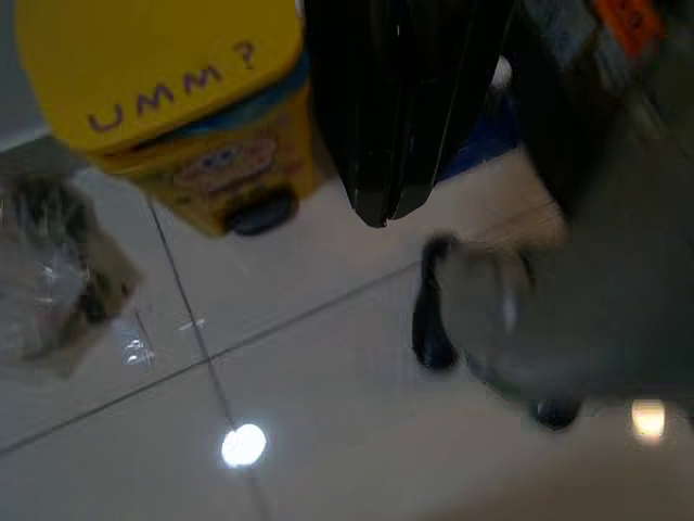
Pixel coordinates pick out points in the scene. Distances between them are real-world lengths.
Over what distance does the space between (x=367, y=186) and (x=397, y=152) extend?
0.01m

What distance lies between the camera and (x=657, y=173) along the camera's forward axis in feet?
0.47

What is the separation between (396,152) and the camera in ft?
0.25

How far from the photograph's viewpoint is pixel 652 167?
0.14m

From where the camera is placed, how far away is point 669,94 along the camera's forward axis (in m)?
0.15

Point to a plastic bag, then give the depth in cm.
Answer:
(54, 262), 38.9 cm

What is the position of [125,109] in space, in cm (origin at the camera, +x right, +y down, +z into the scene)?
(-14.6, -10.5, 28.1)

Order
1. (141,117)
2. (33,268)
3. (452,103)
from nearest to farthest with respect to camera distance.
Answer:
(452,103) → (141,117) → (33,268)

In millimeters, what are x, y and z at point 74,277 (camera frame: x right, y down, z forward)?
(-254, 9, 396)

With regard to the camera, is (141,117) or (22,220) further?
(22,220)

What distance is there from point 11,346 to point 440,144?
46.2 centimetres

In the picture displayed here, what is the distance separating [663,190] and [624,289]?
3.6 cm

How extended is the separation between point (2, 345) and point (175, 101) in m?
0.29

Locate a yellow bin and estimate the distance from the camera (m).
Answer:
(164, 88), 0.285 m

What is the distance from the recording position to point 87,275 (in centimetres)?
41.3

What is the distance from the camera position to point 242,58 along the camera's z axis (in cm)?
29.0

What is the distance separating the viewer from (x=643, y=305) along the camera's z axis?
149mm

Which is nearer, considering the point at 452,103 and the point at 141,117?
the point at 452,103

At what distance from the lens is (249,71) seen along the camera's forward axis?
0.942ft
